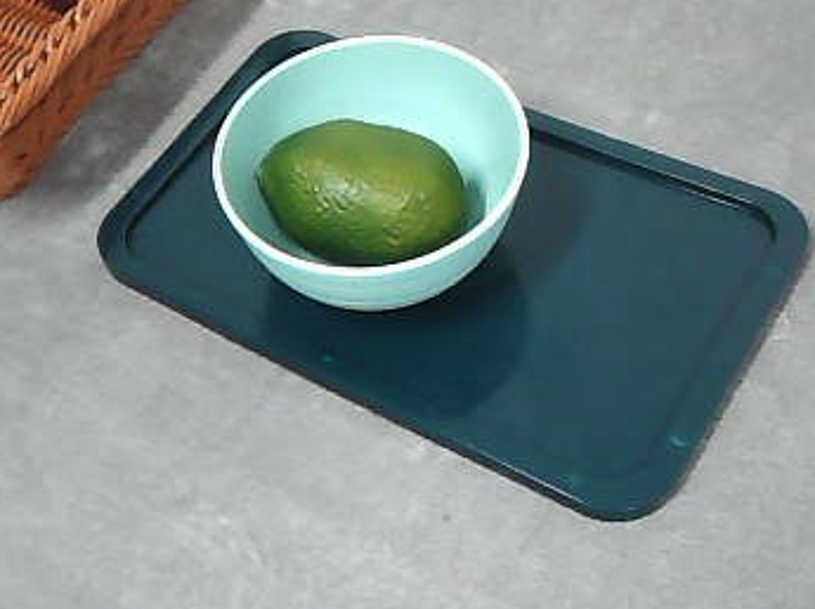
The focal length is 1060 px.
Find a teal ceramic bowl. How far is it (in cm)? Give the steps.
Location: (416, 86)
Endpoints: (239, 101), (499, 231)
Size in pixels = √((499 - 239)² + (231 - 101)²) = 291 px
Real size ≈ 11.6 cm
Distance from the camera = focal length × real size / size in pixels = 1060 × 11.6 / 291 = 42.3 cm
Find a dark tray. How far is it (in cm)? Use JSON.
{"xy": [579, 364], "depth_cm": 41.1}
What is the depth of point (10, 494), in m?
0.416
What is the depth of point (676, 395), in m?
0.399
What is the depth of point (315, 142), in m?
0.416
